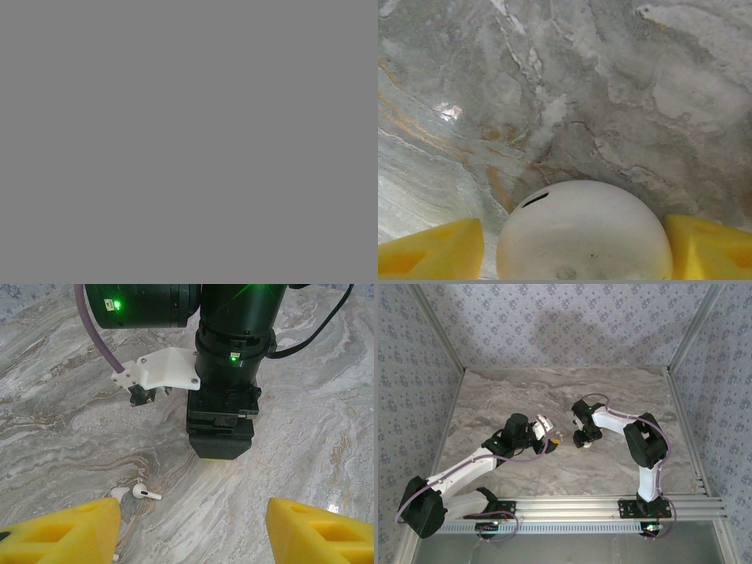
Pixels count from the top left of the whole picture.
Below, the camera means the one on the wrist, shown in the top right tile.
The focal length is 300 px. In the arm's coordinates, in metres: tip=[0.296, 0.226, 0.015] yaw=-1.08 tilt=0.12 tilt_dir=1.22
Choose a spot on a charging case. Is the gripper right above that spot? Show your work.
Charging case: at (584, 243)
Going straight down, the gripper lands at: (572, 230)
Error right in the picture ≈ 0.005 m
Error up in the picture ≈ 0.011 m (measured parallel to the ground, though from here the point appears below the landing spot)
Picture right, in the arm's axes = (cos(yaw), sin(yaw)) = (cos(-1.08), sin(-1.08)) = (0.471, -0.882)
Picture up, in the arm's axes = (-sin(yaw), cos(yaw)) = (0.882, 0.471)
Move = error right × picture right + error up × picture up = 0.005 × (0.471, -0.882) + 0.011 × (0.882, 0.471) = (0.012, 0.001) m
Goal = tip + move = (0.296, 0.226) + (0.012, 0.001) = (0.308, 0.227) m
Distance to move = √(0.012² + 0.001²) = 0.012 m
Lined up (within 0.02 m)? 0.012 < 0.02, so yes
